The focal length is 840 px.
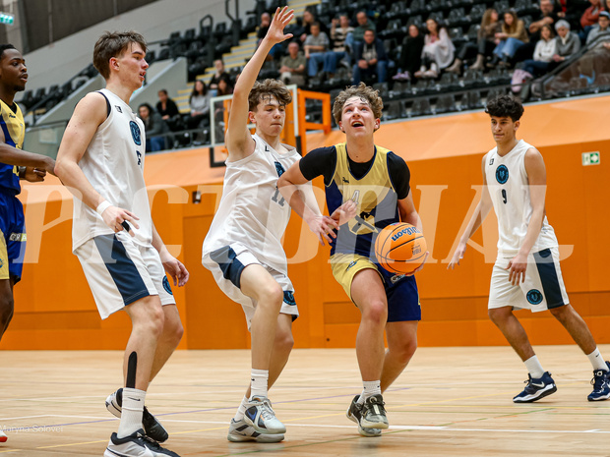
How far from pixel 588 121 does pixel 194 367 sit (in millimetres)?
5933

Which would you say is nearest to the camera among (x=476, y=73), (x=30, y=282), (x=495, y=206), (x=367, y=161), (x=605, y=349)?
(x=367, y=161)

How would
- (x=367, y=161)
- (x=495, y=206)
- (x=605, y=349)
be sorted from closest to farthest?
(x=367, y=161), (x=495, y=206), (x=605, y=349)

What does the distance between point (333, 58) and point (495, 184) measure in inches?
369

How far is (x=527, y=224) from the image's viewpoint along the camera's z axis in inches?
226

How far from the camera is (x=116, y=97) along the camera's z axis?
3821 millimetres

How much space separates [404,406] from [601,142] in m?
6.47

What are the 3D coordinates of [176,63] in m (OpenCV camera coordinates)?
(-2.82, -3.63, 18.39)

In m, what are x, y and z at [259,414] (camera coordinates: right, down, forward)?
(-0.22, 0.89, 4.00)

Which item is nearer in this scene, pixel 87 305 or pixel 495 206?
pixel 495 206

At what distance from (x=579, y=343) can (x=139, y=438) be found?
3.32 meters

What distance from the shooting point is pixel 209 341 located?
13.5 m

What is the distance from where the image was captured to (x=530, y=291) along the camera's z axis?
5606 mm

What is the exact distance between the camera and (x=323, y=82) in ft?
48.0

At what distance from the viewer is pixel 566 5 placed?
42.9ft

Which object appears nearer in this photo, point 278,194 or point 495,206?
point 278,194

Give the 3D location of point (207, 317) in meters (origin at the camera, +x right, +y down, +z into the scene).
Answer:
(-1.58, 1.44, 13.52)

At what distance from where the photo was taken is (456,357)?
31.9 feet

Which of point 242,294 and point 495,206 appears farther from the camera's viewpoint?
point 495,206

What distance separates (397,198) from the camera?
175 inches

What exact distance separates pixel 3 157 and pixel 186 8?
58.6 ft

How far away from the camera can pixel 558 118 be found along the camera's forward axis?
1120 cm

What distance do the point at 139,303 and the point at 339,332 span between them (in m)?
9.06
